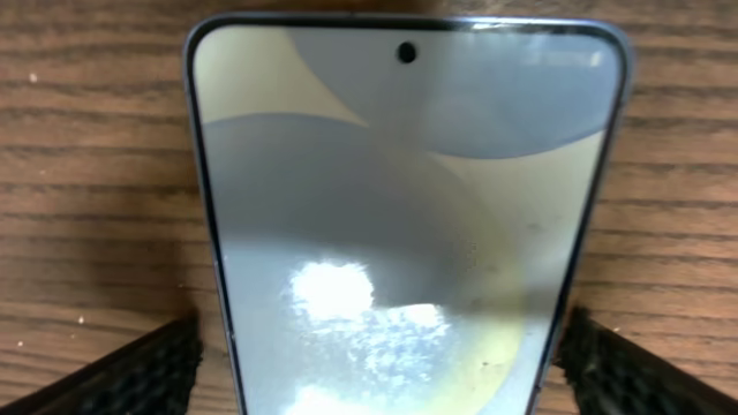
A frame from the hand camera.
* **range to the phone @ (404, 134) from gripper tips (inches):** 2.1
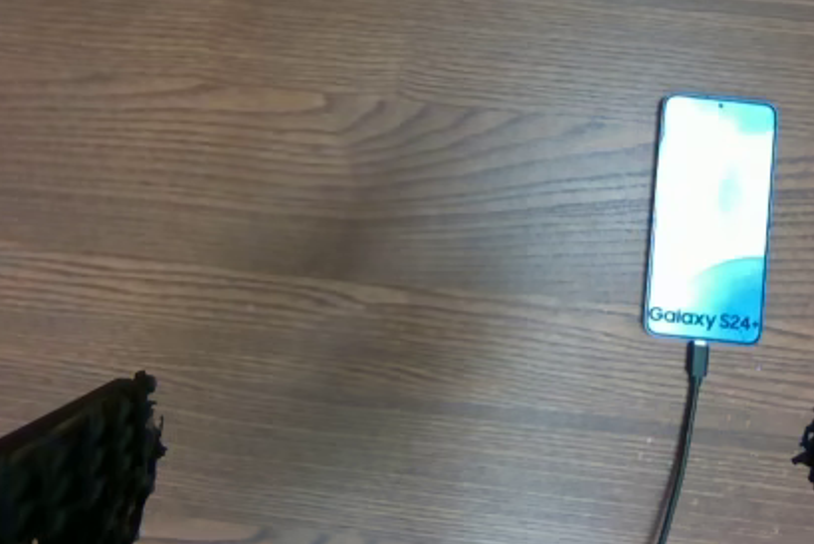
* **range to the phone @ (717, 130) from gripper tips (inches):** 14.7
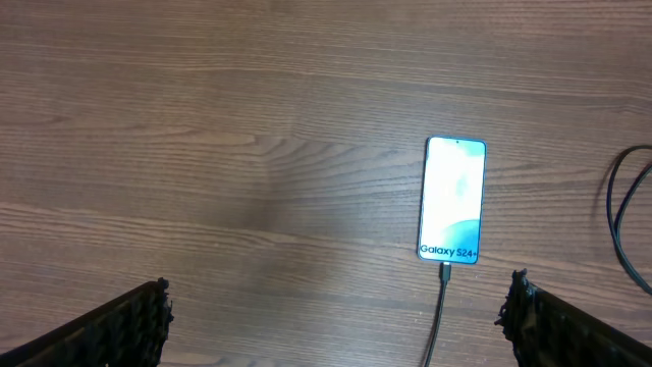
* **range to the phone @ (455, 154) from gripper tips (inches):** 14.7
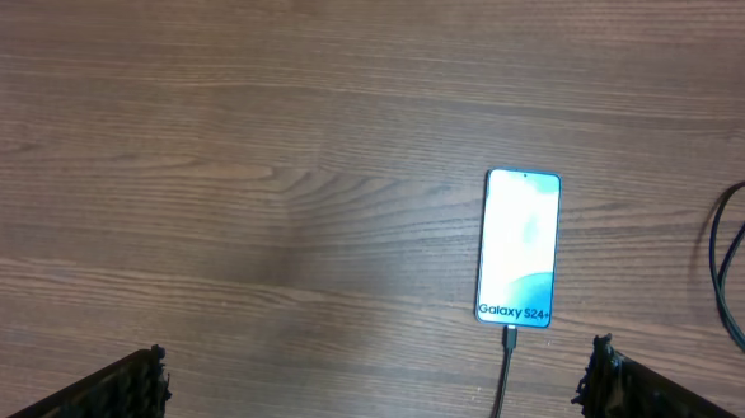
* **range to the phone @ (523, 191) from gripper tips (inches):** 14.7
